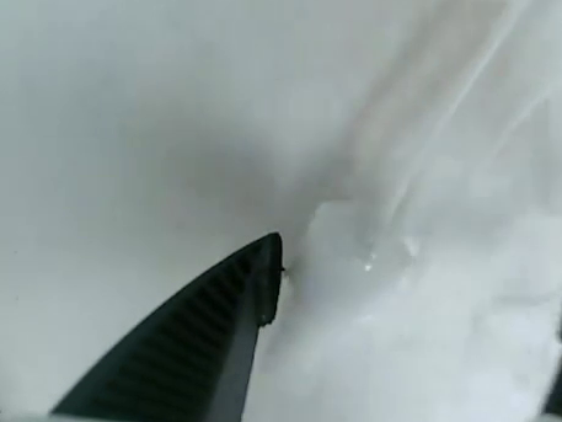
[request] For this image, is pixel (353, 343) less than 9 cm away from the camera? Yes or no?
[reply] no
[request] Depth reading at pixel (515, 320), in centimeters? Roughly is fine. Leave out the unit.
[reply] 14
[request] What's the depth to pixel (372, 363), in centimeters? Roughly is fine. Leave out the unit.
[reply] 15
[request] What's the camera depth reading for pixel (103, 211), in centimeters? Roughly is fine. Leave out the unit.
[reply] 14
